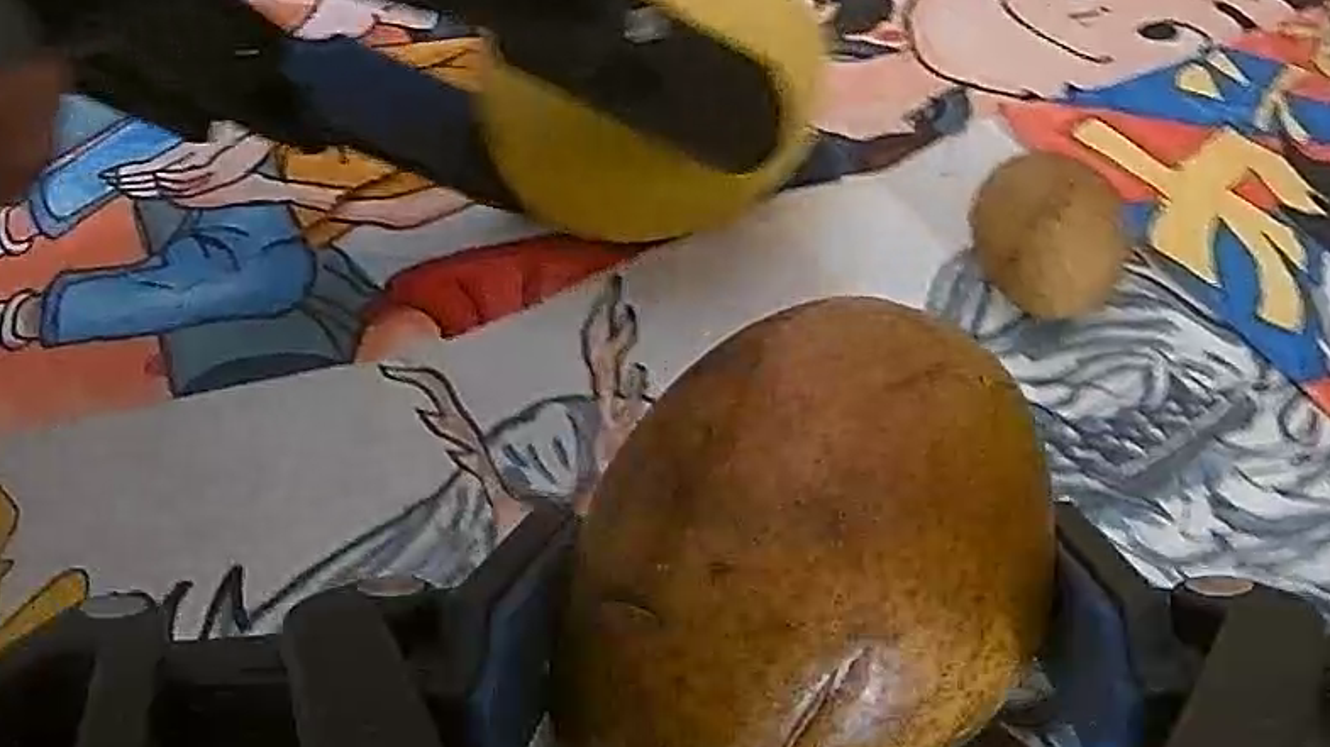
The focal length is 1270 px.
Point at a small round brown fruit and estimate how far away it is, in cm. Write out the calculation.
Pixel: (1049, 234)
Edge pixels: (1038, 153), (1062, 319)
Apparent size = √((1062 − 1038)² + (319 − 153)²) = 168 px
Physical size ≈ 2.8 cm
Depth = focal length × physical size / apparent size = 1270 × 2.8 / 168 = 21.2 cm
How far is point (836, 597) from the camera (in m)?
0.103
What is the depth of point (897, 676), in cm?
10.2
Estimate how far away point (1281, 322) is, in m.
0.206
